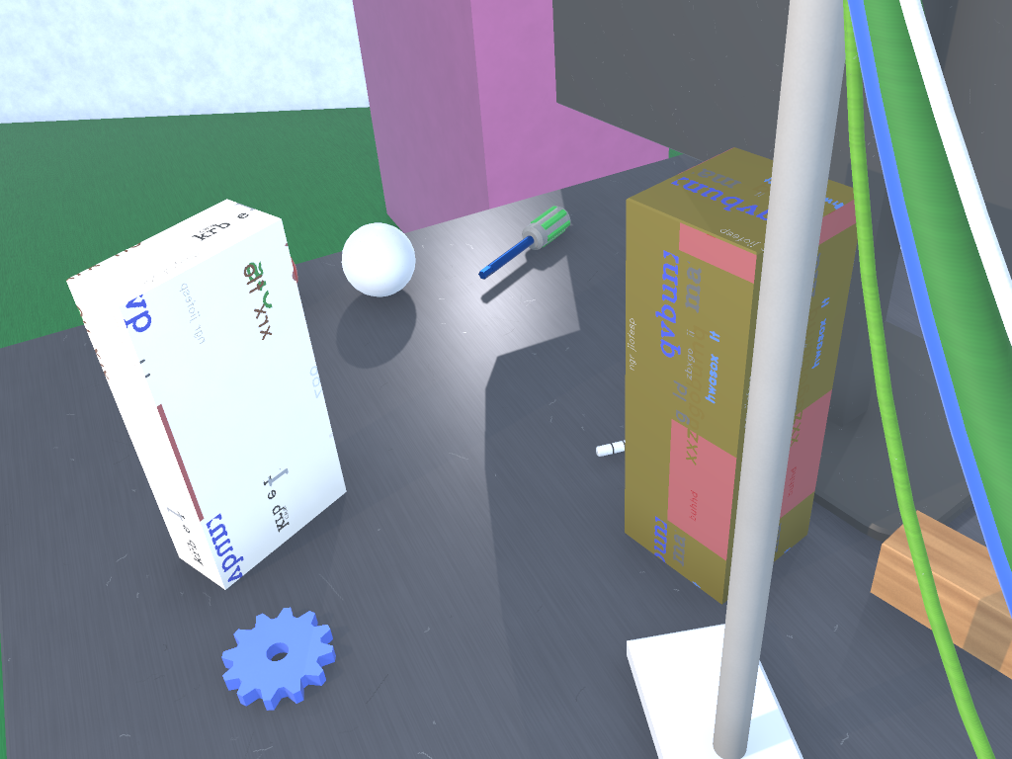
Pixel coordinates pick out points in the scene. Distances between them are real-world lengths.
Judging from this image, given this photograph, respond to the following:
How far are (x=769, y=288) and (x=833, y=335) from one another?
186mm

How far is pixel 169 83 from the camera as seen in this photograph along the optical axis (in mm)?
3329

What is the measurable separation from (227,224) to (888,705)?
38.2cm

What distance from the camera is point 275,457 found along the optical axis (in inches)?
20.21

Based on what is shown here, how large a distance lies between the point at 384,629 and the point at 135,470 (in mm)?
218

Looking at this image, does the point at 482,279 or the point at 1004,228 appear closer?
the point at 1004,228

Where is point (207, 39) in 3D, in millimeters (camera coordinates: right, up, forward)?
(-1013, 1154, 3224)

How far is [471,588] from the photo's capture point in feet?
1.661

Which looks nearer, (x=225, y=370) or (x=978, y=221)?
(x=978, y=221)

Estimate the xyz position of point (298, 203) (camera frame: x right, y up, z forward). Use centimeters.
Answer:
(-60.1, 51.2, 276.0)

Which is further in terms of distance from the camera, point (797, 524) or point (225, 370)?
point (797, 524)

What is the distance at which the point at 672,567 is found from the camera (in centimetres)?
50.6

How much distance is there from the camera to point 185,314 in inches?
17.15

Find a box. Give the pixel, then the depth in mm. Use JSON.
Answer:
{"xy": [216, 383], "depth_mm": 464}

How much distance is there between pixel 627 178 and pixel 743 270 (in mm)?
534

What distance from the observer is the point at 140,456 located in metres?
0.489

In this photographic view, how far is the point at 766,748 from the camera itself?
15.95 inches

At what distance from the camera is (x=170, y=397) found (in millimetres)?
444
